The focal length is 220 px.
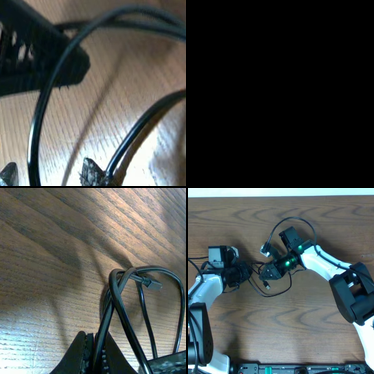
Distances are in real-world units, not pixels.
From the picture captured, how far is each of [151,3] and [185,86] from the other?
0.173 ft

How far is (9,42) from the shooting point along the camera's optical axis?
86mm

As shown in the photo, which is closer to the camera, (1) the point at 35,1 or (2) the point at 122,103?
(2) the point at 122,103

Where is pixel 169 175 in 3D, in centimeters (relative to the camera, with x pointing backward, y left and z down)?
(-11.6, -3.6, 4.0)

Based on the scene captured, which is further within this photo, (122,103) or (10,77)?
(122,103)

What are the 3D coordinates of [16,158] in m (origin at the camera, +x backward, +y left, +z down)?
(-0.183, 0.066, 0.057)

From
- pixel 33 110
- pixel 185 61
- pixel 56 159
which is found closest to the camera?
pixel 185 61

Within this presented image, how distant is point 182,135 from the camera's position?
11.6 cm

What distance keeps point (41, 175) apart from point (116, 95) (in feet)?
0.271

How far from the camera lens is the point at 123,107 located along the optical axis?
0.136 m

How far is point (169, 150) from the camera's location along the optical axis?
0.118m

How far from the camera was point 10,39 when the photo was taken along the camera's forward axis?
0.280ft

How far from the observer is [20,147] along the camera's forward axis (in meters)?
0.183

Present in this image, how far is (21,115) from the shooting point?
19.0 centimetres

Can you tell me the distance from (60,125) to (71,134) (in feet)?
0.039

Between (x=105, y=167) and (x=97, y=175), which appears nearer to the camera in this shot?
(x=97, y=175)

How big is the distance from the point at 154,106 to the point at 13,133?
126mm

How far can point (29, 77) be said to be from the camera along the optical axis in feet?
0.313

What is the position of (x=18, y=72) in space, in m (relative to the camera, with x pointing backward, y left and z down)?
(-0.093, 0.032, -0.009)

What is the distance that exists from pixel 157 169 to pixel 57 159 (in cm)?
6.9

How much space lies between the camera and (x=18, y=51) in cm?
9.0

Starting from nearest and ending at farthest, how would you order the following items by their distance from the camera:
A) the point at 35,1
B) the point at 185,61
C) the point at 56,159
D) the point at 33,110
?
the point at 185,61
the point at 56,159
the point at 33,110
the point at 35,1

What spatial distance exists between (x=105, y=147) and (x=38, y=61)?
0.070 meters
